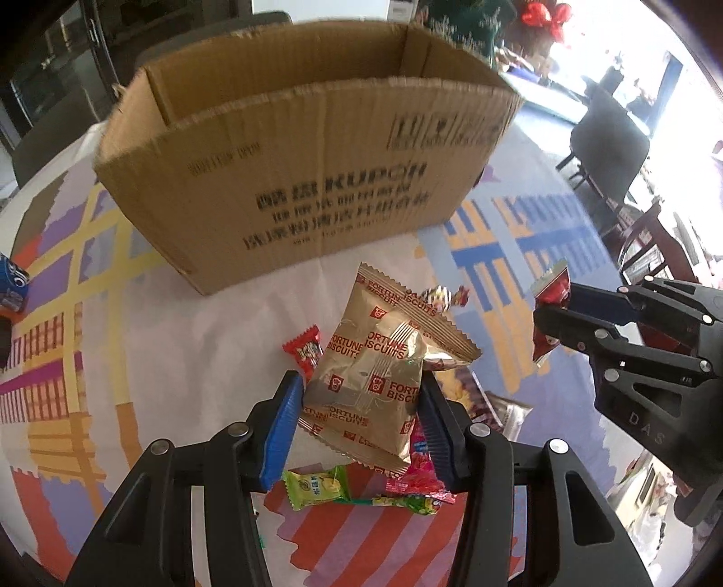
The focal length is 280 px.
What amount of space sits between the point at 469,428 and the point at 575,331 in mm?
88

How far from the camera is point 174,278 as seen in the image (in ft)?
0.664

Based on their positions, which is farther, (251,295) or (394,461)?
(251,295)

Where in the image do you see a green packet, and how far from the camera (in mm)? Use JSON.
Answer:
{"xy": [316, 486], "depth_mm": 152}

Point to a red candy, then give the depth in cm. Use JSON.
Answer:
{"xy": [304, 350], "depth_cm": 18.3}

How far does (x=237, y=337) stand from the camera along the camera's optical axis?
0.634ft

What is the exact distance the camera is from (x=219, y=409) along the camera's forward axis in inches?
6.86

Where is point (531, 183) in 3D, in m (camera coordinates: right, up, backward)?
(0.231, 0.166, -0.291)

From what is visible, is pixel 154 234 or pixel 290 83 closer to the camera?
pixel 154 234

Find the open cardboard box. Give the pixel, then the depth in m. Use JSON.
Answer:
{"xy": [307, 149], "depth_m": 0.110}

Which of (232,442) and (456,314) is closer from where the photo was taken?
(232,442)

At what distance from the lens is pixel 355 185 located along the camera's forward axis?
14.8 centimetres

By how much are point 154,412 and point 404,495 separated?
0.199 meters

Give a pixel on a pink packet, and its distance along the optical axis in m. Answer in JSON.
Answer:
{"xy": [418, 470], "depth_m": 0.150}

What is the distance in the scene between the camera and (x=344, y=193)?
15.2 centimetres

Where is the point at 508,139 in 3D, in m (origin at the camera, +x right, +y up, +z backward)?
(0.229, 0.255, -0.321)

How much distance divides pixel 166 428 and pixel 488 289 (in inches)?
11.56

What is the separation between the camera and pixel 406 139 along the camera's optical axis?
12.3 cm

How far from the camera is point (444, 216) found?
0.228 m

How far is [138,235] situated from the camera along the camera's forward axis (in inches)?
8.35

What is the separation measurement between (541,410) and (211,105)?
15.39 inches
